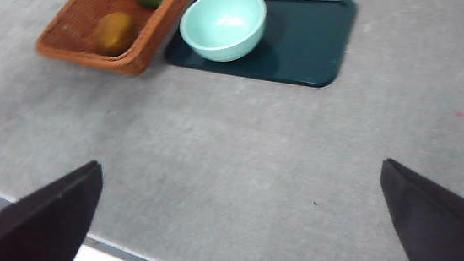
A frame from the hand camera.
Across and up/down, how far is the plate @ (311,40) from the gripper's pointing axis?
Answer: 0.100m right / 0.069m down.
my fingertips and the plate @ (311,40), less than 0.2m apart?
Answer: No.
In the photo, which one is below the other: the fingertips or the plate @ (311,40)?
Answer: The fingertips.
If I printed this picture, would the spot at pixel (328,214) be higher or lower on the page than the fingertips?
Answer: Lower.
